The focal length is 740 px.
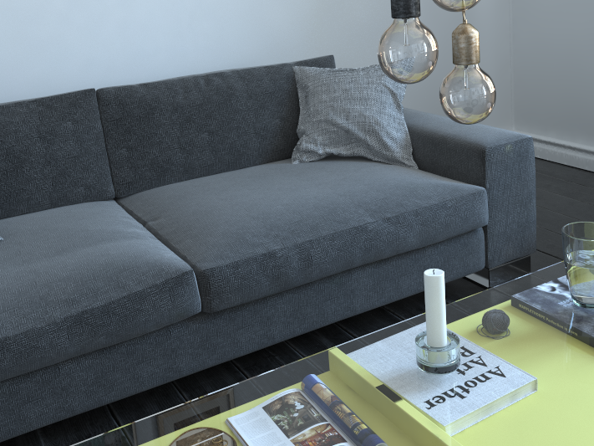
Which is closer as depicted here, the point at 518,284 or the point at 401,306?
the point at 401,306

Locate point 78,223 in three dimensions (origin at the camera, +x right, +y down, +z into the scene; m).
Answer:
(-0.63, 0.00, 2.18)

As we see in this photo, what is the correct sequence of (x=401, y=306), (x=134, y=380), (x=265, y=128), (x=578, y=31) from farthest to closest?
(x=578, y=31), (x=265, y=128), (x=401, y=306), (x=134, y=380)

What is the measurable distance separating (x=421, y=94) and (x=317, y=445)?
881cm

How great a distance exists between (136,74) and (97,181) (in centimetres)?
60

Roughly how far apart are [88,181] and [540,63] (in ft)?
7.68

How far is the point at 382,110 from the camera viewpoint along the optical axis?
2.54m

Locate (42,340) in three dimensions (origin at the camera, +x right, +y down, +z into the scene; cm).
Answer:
(-56, 25, 171)

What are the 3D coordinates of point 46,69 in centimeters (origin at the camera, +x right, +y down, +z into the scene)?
(-92, -56, 266)

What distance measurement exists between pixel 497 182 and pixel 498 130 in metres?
0.20

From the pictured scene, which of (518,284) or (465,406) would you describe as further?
(518,284)

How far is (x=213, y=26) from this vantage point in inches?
115

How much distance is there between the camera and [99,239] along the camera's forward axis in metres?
2.04

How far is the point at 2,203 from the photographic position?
2.29 m

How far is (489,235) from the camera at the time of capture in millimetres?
2359

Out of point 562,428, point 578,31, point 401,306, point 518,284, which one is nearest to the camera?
point 401,306

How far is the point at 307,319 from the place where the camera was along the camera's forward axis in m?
2.09

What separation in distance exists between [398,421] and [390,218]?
979 cm

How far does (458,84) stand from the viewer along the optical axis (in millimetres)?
931

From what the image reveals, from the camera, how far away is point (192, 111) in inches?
100

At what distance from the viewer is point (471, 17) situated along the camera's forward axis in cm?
357

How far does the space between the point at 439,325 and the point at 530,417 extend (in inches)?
407

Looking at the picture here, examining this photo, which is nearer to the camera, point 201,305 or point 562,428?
point 201,305
